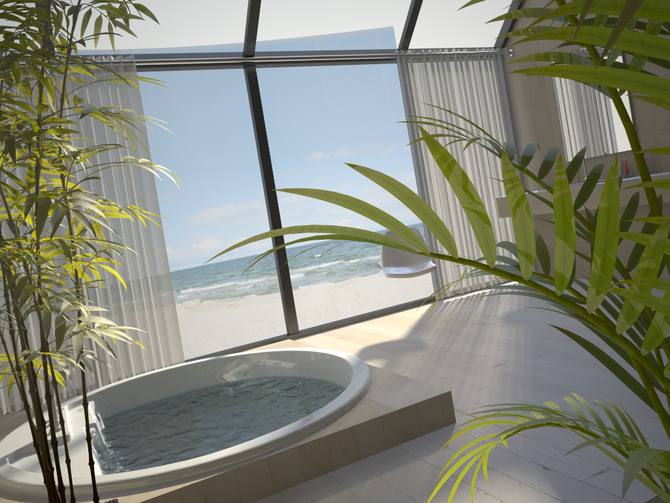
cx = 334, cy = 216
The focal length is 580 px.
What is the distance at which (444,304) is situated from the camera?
4662mm

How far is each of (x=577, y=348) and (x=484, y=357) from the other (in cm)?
46

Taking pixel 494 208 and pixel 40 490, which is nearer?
pixel 40 490

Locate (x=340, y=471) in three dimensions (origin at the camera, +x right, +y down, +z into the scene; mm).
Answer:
(19, 867, 1976)

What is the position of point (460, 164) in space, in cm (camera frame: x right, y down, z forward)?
(108, -45, 498)

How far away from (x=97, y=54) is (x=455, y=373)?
13.2m

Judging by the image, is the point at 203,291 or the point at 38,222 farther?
the point at 203,291

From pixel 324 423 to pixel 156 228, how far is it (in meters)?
2.18

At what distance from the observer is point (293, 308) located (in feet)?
14.1

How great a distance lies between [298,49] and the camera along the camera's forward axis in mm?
15082

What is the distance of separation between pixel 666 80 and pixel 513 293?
315mm

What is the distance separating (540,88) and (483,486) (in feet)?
13.5

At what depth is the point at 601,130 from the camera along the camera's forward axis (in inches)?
180

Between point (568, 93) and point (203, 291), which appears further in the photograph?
point (203, 291)

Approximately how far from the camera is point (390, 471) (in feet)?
6.27

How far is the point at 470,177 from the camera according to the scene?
16.4ft

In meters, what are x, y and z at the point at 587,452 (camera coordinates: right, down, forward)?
(0.79, 0.74, 1.82)

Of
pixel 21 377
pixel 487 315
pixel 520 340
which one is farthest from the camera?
pixel 487 315

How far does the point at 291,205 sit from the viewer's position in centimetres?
1492

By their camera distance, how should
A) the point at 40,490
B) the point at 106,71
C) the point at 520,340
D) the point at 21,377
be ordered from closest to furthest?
1. the point at 21,377
2. the point at 40,490
3. the point at 520,340
4. the point at 106,71

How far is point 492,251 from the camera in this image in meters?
0.52

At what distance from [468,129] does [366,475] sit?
3.66 m

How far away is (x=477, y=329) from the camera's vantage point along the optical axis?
3672 mm
